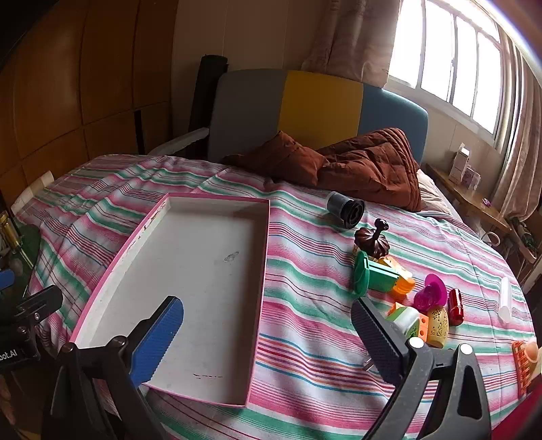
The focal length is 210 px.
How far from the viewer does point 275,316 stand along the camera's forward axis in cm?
21.2

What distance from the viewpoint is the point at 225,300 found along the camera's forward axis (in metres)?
0.23

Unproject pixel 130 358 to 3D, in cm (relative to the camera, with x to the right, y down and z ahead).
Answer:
(-5.1, 4.6, 5.6)

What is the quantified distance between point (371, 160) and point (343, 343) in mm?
510

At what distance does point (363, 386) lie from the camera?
151 millimetres

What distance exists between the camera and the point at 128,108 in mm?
861

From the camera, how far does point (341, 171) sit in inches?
17.47

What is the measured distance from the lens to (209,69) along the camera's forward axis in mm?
910

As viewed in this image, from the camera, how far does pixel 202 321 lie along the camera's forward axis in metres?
0.20

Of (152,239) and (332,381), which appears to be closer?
(332,381)

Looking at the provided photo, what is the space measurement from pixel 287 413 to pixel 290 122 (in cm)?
104.2

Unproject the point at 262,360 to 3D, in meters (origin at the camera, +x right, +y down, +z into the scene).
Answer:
(-0.004, 0.120, 0.176)

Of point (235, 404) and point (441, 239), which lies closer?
point (235, 404)

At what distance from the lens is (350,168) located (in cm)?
44.4

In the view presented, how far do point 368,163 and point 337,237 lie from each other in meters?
0.27

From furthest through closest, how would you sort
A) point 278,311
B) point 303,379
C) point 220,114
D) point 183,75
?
1. point 183,75
2. point 220,114
3. point 278,311
4. point 303,379

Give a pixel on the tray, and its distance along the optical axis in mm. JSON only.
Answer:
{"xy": [190, 271], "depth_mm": 254}

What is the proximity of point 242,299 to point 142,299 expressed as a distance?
0.12 meters
